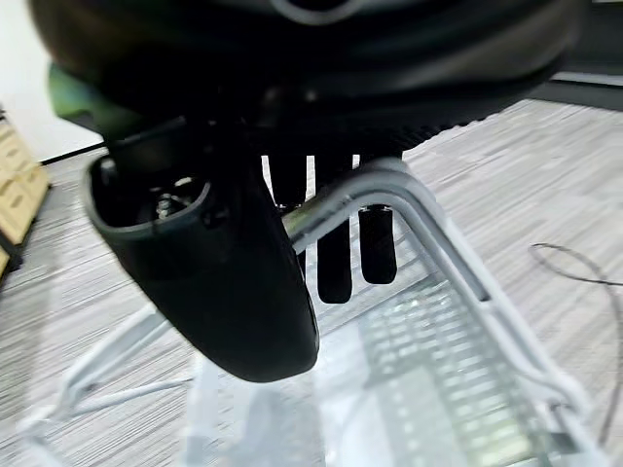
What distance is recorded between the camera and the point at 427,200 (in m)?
0.134

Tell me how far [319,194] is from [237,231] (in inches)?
2.02

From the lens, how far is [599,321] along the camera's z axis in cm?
71.0

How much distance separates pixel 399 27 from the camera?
0.148 feet

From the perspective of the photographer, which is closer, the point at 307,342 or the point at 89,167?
the point at 89,167

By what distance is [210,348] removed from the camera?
0.076 meters

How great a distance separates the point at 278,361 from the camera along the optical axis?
8.4 cm

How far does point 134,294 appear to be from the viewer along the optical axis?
47.65 inches

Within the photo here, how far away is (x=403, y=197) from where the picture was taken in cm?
11.0

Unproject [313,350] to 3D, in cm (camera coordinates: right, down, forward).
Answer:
(0.1, 3.4, 9.2)

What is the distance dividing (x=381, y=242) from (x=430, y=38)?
0.074m

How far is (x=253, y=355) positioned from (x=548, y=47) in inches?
3.60

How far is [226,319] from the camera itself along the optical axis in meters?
0.069

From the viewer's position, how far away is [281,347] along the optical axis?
0.268ft

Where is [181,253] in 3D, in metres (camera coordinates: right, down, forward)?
(-0.024, 0.002, 0.054)

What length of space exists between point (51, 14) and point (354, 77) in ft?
0.155

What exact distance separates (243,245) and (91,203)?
0.028m

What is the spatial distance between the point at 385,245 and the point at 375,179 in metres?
0.027

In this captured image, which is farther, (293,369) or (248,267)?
(293,369)

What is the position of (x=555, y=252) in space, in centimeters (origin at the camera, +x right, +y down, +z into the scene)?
(75.3, 2.8, 89.8)
